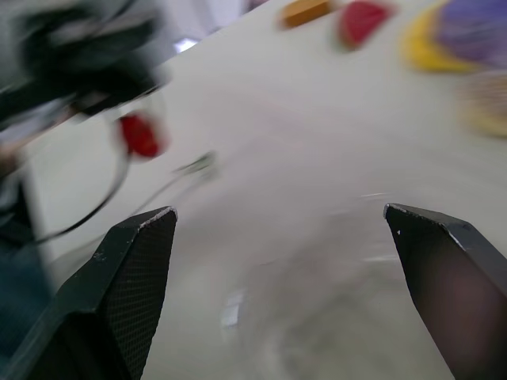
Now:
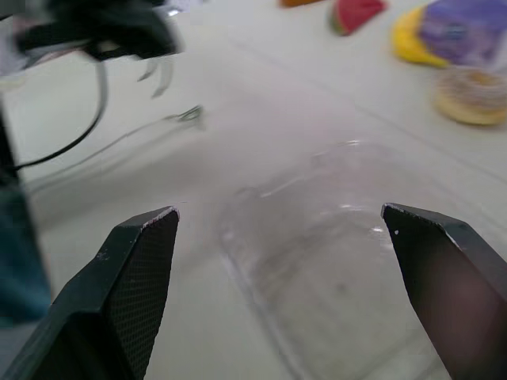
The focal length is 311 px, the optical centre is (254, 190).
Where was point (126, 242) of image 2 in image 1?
on the gripper
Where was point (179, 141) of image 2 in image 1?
[194, 194]
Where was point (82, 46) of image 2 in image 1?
moved
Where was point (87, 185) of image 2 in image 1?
hidden
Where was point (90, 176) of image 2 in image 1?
hidden
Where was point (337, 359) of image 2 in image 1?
out of view
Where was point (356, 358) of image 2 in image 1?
out of view
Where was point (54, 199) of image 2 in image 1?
hidden
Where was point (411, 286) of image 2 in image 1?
on the gripper
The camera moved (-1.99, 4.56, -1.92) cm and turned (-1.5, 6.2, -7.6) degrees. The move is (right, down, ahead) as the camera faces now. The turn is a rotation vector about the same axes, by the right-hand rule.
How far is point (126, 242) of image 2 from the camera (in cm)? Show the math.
Match in image 1: it moves with the camera, so can't triangulate
Depth: about 6.8 cm
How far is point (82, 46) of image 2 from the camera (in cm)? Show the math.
Match in image 1: it moved, so can't triangulate
Depth: about 22.2 cm
